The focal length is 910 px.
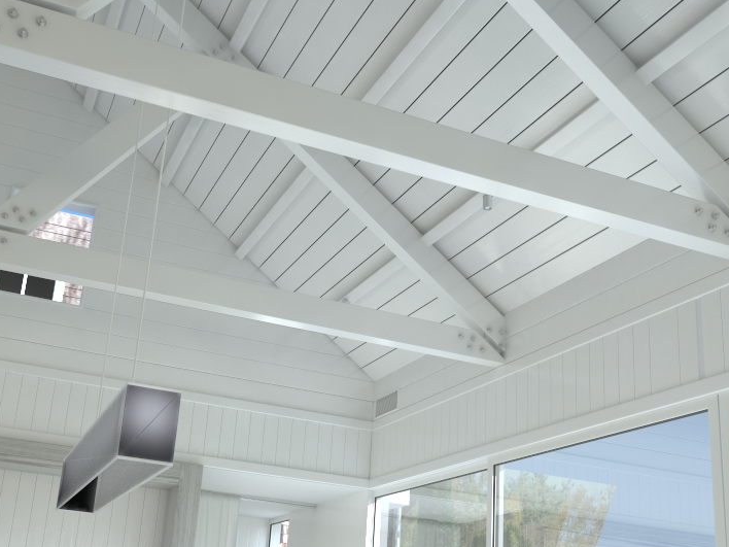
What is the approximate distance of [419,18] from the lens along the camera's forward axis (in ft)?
18.2

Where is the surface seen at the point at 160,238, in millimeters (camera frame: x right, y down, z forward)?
(-1902, -325, 8415)

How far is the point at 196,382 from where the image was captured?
8.10 m

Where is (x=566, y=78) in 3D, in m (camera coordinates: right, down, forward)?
(1.11, -1.06, 5.22)

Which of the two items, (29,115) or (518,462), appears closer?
(518,462)

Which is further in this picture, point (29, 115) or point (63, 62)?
point (29, 115)

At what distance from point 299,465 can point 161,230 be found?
2.53 metres

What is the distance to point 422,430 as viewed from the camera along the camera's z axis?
7.73 metres

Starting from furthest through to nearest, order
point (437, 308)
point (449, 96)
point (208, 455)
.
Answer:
point (208, 455), point (437, 308), point (449, 96)

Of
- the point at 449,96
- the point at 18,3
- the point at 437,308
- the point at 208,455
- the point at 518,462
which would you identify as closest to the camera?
the point at 18,3

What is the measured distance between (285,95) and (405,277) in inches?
143

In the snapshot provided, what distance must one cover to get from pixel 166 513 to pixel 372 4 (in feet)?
15.4

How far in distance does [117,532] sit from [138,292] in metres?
2.95

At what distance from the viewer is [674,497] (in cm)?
495

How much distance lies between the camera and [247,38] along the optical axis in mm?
6603

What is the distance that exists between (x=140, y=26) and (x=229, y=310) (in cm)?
266

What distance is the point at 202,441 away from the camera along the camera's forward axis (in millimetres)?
7935

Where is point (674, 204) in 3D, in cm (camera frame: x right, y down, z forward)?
(154, -33, 467)

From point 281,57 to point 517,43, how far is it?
6.11 feet

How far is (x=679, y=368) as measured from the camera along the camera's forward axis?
16.8ft

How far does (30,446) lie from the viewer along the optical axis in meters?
7.23

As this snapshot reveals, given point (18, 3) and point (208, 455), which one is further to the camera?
point (208, 455)

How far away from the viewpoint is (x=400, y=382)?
8.32 m
